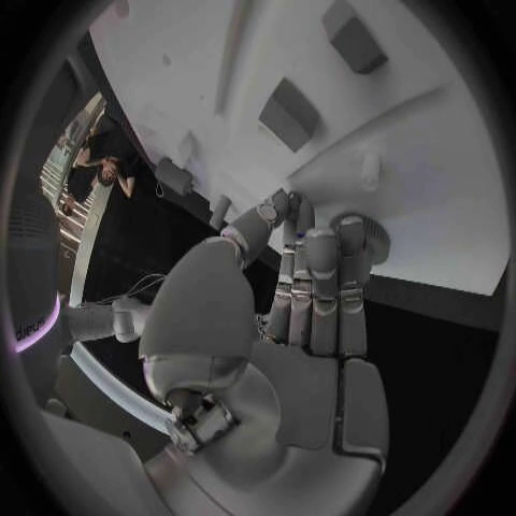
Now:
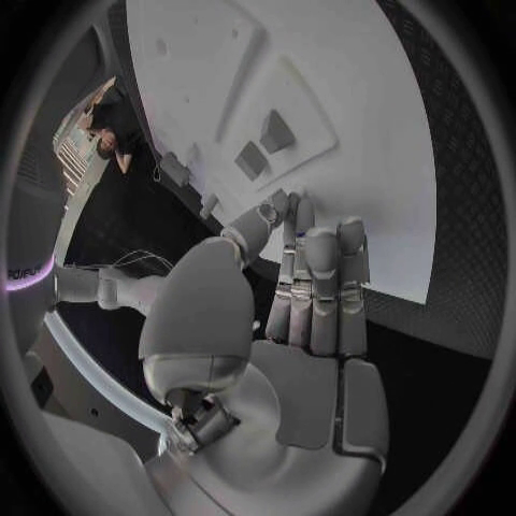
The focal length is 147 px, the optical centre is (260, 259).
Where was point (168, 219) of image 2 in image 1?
[180, 234]
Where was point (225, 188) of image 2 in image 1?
[238, 184]
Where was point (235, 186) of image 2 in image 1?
[253, 177]
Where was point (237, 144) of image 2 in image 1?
[253, 103]
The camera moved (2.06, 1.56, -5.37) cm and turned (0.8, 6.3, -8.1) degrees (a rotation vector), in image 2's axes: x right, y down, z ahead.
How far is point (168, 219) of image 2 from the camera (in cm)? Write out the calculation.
In image 1: (180, 234)
Lens distortion: too large to triangulate
Depth by eye ≈ 148.0 cm
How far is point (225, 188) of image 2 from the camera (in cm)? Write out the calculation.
In image 1: (238, 184)
Lens distortion: too large to triangulate
Depth by eye ≈ 21.6 cm
